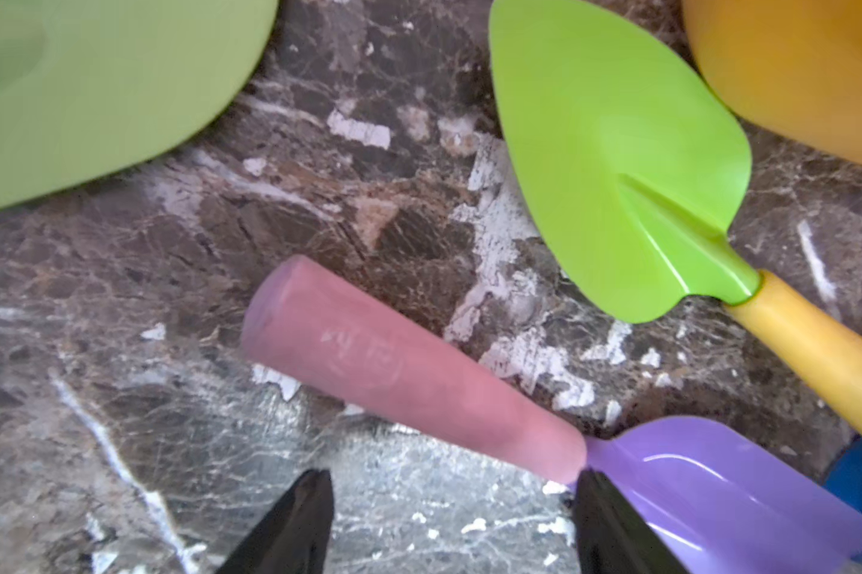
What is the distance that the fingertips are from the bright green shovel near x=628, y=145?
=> The bright green shovel near x=628, y=145 lies roughly 104 mm from the fingertips.
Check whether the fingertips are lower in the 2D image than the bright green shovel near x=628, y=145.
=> Yes.
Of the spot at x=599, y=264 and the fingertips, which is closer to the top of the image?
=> The spot at x=599, y=264 is closer to the top edge than the fingertips.
